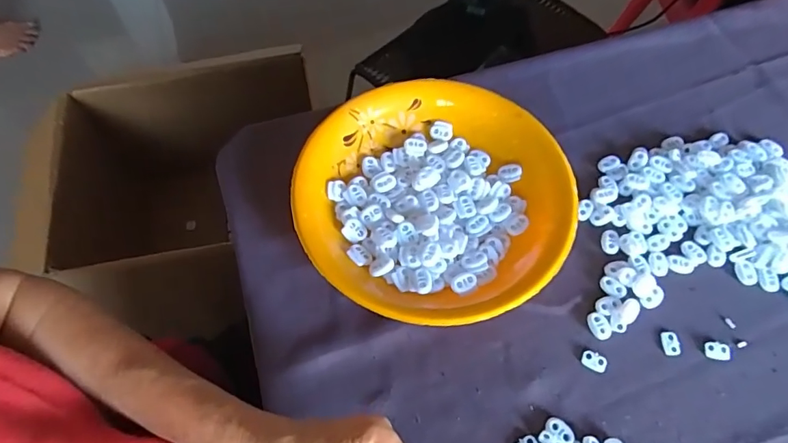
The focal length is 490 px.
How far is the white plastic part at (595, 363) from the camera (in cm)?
39.0
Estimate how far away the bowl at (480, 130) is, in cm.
43.8
